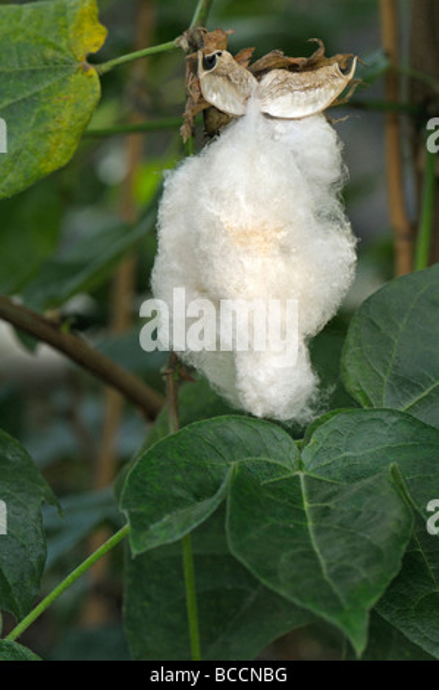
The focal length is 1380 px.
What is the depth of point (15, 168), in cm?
42.9
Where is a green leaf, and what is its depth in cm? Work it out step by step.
Pixel: (273, 516)
Endpoints: (141, 457), (397, 571)
Span in pixels = sqrt((397 - 141)^2 + (571 - 457)^2) = 280 px
Physical span: about 7.5 cm
Depth = focal length * physical span / span in pixels = 1380 * 7.5 / 280 = 37.0 cm
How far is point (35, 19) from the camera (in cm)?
44.2
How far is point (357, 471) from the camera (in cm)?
39.0
